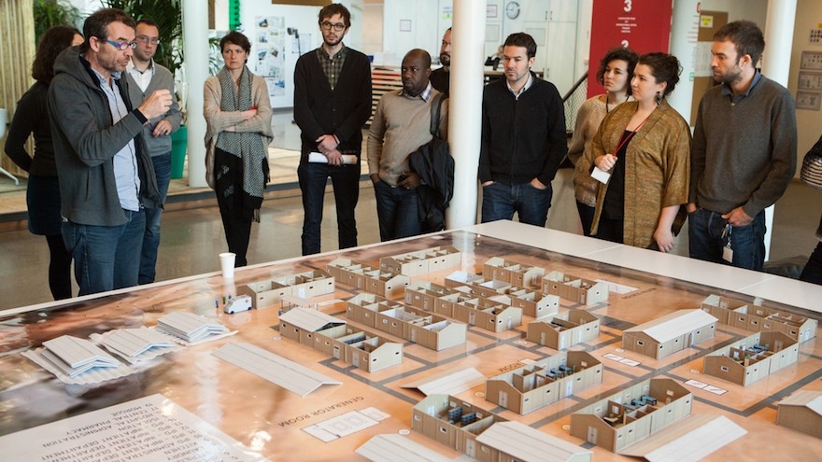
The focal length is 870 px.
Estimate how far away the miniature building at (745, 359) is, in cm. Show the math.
Edges: (712, 376), (796, 340)
True size ≈ 25.0 cm
Size in pixels = √((796 - 712)² + (376 - 340)²) = 91 px
Depth = focal length · true size / size in pixels = 870 · 25.0 / 91 = 239.0 cm
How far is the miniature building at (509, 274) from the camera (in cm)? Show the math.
Edges: (482, 265), (541, 280)
True size ≈ 22.0 cm
Size in pixels = √((541 - 482)² + (280 - 265)²) = 61 px
Depth = focal length · true size / size in pixels = 870 · 22.0 / 61 = 313.8 cm
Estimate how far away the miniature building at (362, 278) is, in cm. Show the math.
Edges: (326, 266), (405, 289)
True size ≈ 28.8 cm
Size in pixels = √((405 - 326)² + (289 - 266)²) = 82 px
Depth = focal length · true size / size in pixels = 870 · 28.8 / 82 = 305.6 cm
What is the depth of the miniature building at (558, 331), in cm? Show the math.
Edges: (527, 340), (598, 317)
True size ≈ 22.0 cm
Size in pixels = √((598 - 527)² + (340 - 317)²) = 75 px
Depth = focal length · true size / size in pixels = 870 · 22.0 / 75 = 255.2 cm
